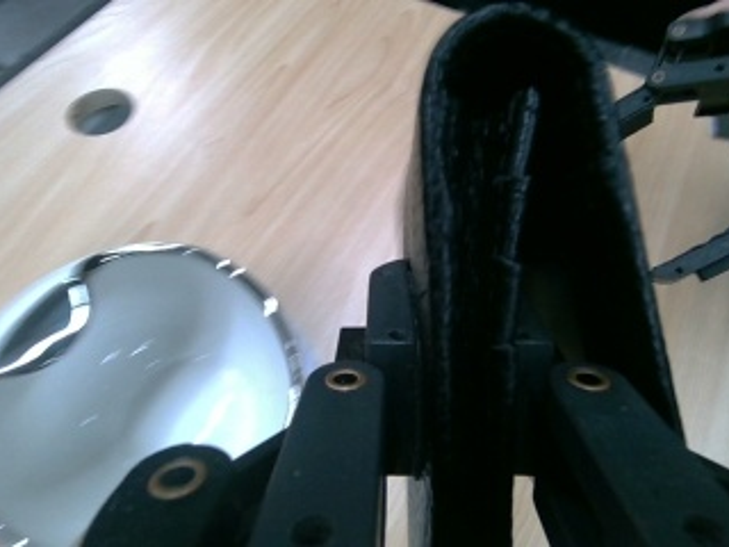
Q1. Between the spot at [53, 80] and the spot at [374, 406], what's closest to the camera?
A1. spot at [374, 406]

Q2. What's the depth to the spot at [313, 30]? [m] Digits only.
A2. 0.434

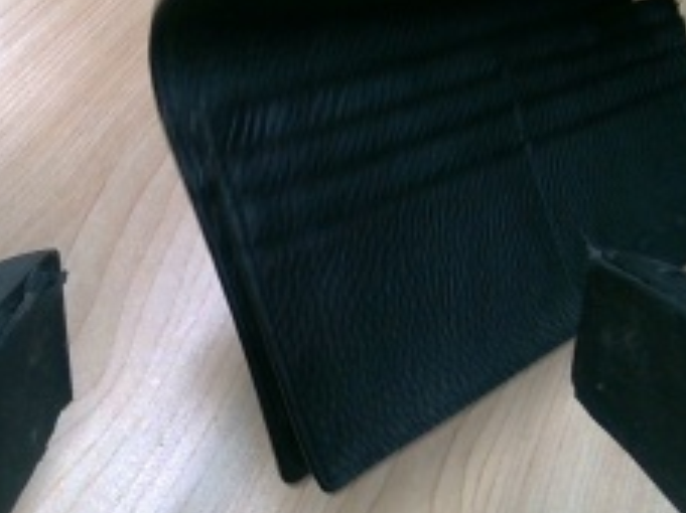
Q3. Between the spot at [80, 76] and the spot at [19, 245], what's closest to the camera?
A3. spot at [19, 245]

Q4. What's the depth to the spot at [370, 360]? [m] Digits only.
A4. 0.159

